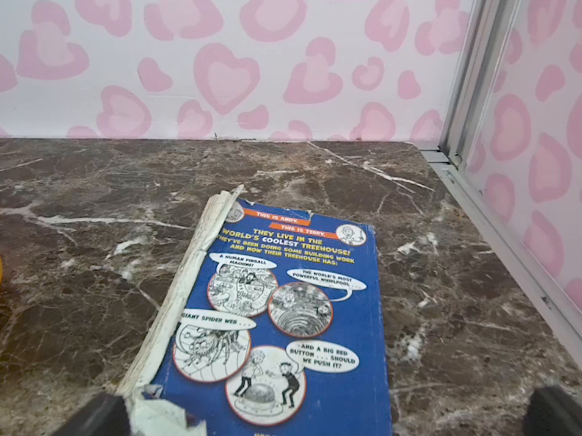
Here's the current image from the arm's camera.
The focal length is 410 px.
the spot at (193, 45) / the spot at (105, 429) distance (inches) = 16
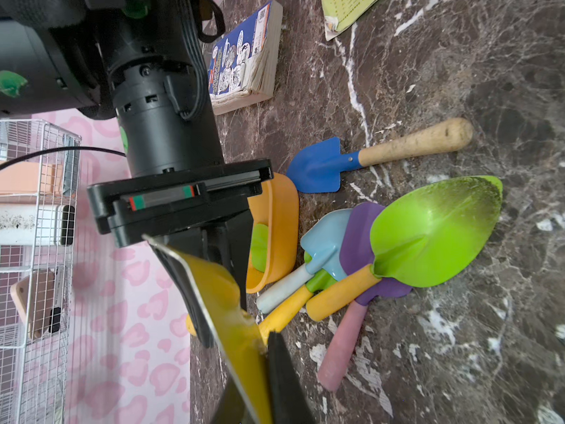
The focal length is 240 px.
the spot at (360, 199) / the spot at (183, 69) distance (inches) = 8
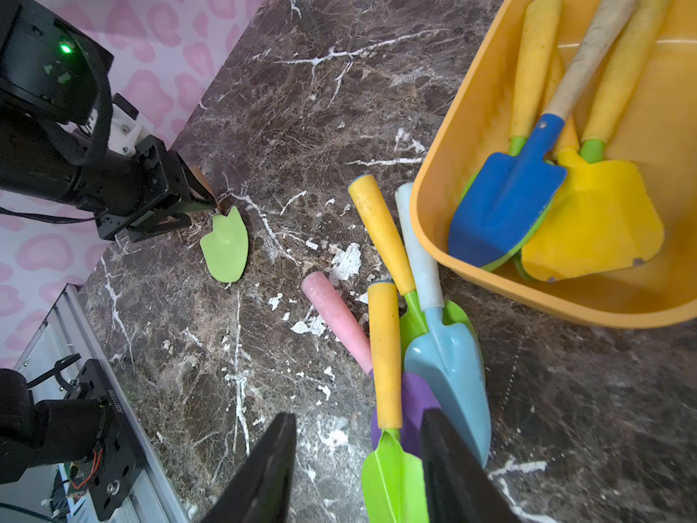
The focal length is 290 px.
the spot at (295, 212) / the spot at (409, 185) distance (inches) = 6
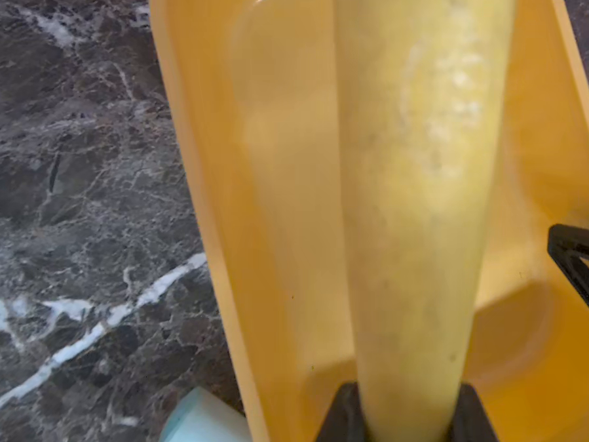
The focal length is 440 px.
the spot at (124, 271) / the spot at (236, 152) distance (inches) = 3
